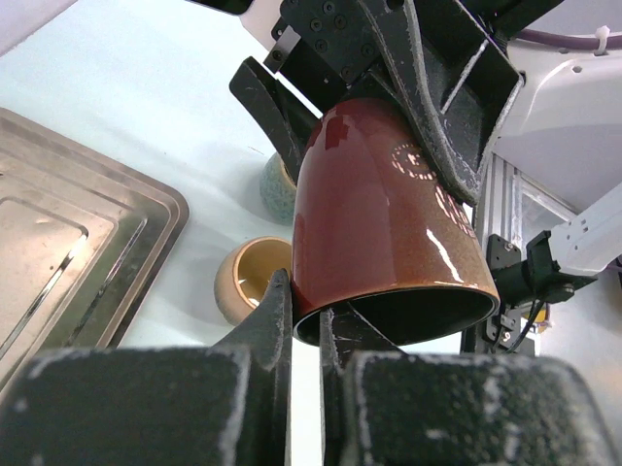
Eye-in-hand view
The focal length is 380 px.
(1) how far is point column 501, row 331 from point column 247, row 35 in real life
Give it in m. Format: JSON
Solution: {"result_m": 0.630}
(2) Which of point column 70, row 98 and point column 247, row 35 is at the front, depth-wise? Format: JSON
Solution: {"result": "point column 70, row 98"}
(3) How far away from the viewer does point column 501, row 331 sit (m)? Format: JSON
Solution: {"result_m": 0.579}
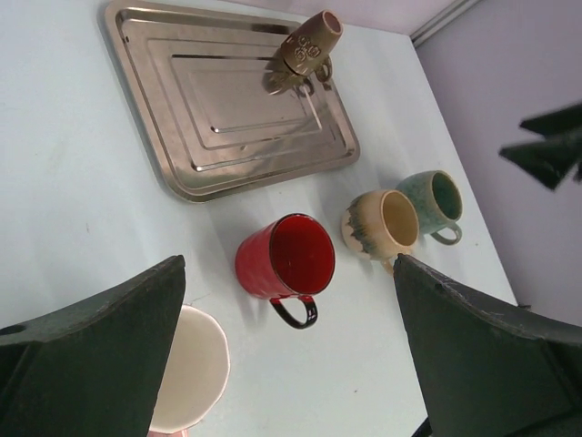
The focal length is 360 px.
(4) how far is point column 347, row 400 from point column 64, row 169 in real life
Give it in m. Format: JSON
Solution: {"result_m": 0.432}
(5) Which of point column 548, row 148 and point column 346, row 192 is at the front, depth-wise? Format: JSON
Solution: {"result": "point column 548, row 148"}
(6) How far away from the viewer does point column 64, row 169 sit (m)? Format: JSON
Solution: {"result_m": 0.340}
